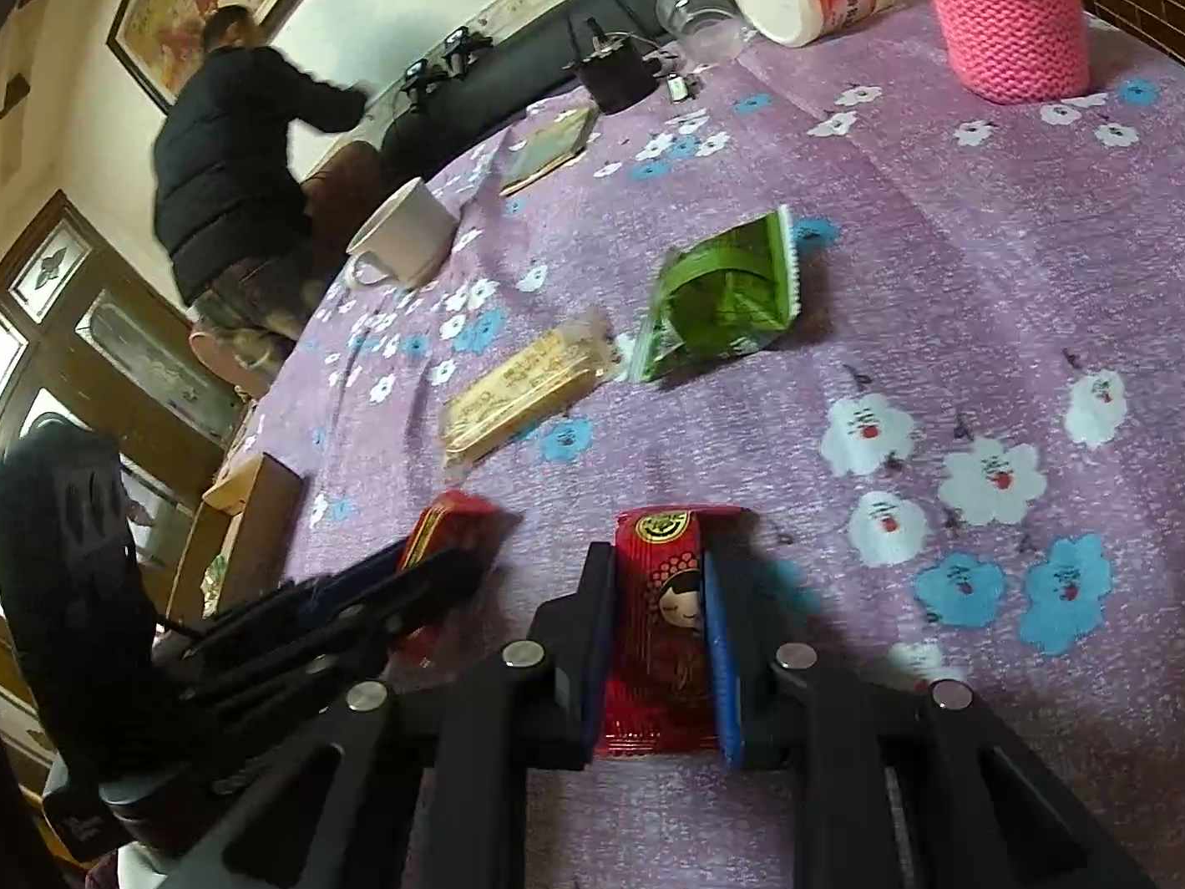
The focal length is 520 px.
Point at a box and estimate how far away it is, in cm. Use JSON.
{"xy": [249, 510], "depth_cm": 25.7}
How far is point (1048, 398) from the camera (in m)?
0.100
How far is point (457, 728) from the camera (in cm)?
6.0
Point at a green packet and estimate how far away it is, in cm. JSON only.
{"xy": [722, 299], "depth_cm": 14.8}
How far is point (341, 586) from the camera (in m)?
0.150
